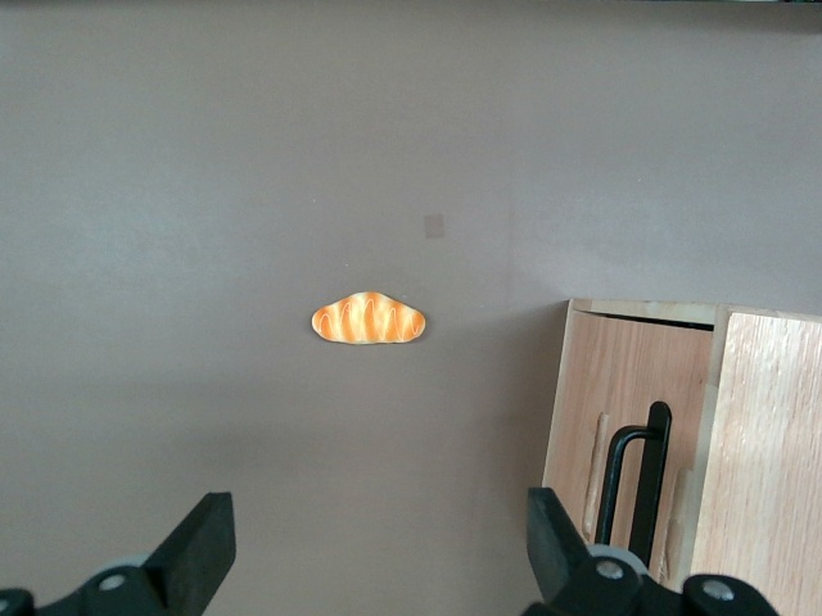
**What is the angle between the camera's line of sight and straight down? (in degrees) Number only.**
2

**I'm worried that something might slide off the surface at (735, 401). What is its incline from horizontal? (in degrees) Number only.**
1

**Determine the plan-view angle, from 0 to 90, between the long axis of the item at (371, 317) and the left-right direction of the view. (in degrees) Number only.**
0

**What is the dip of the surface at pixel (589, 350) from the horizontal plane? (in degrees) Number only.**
89

